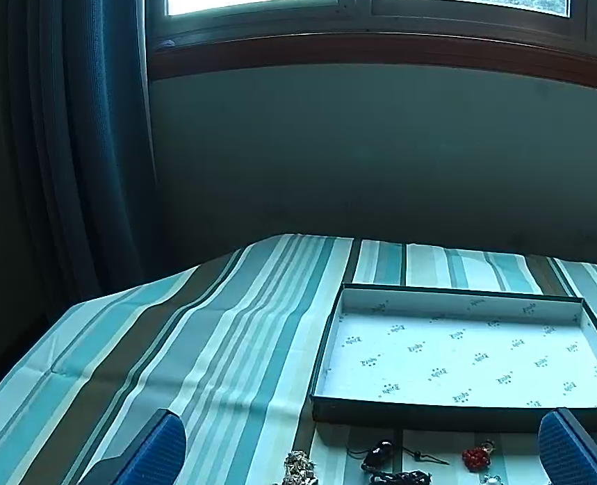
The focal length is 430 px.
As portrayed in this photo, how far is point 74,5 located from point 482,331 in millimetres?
945

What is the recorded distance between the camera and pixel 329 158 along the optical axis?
37.65 inches

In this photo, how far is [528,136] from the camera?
0.823 m

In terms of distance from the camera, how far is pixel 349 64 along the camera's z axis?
34.12 inches

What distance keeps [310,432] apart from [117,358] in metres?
0.265

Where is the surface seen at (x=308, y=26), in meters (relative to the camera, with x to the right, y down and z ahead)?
(0.007, -0.504, 0.906)

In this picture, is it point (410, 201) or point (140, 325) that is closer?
point (140, 325)

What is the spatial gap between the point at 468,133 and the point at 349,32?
13.36 inches

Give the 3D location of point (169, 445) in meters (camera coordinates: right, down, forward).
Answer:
(-0.036, 0.052, 0.102)

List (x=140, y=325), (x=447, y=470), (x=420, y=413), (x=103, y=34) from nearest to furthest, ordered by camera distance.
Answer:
(x=447, y=470), (x=420, y=413), (x=140, y=325), (x=103, y=34)

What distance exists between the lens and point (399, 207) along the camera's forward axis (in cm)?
96.0

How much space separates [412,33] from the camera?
81.4 cm

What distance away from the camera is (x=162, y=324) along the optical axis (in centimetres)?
54.5

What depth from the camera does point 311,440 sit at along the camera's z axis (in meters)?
0.358

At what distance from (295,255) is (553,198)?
60.7cm

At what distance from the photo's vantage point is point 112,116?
2.714 ft

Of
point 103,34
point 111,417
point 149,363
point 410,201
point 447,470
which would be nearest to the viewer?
point 447,470

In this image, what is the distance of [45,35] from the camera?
0.688 metres

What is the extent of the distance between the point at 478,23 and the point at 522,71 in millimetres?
153

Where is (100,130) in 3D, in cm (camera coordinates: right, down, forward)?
(-41.2, -23.8, 79.8)

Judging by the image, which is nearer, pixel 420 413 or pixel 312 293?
pixel 420 413

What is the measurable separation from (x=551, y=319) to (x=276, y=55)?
2.506 feet
